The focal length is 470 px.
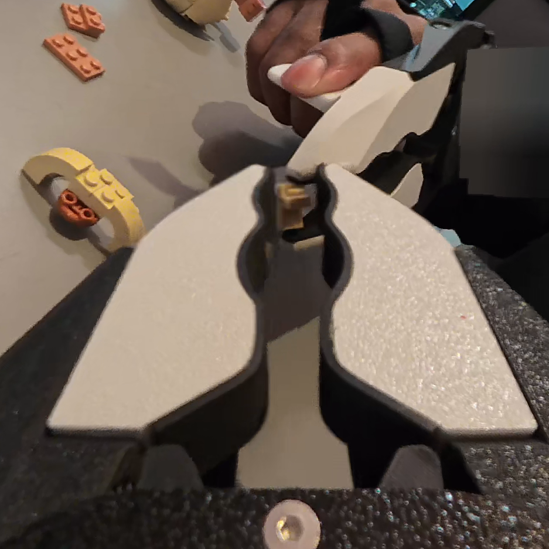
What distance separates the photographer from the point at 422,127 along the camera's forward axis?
17.9cm

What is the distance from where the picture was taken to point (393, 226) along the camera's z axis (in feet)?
0.32

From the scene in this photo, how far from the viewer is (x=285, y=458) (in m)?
0.19

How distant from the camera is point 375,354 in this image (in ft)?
0.24

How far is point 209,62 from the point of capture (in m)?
0.31

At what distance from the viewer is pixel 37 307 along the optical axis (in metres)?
0.15

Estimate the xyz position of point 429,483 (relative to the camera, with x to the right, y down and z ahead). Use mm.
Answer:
(19, 24, 60)

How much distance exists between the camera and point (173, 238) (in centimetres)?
9.7

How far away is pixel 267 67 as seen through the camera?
211 mm

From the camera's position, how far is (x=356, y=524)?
0.05 meters
